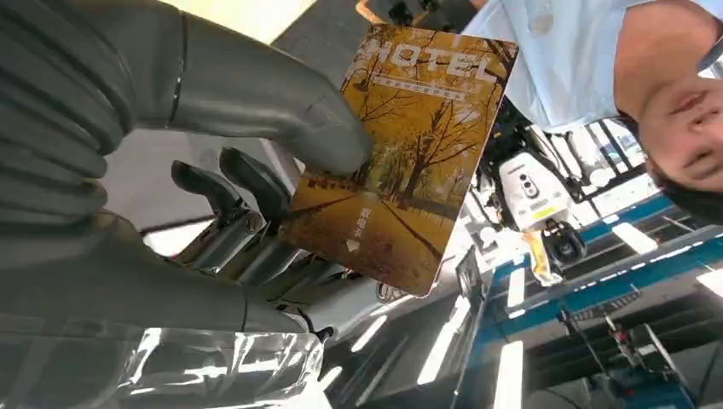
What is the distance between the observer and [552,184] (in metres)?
1.701
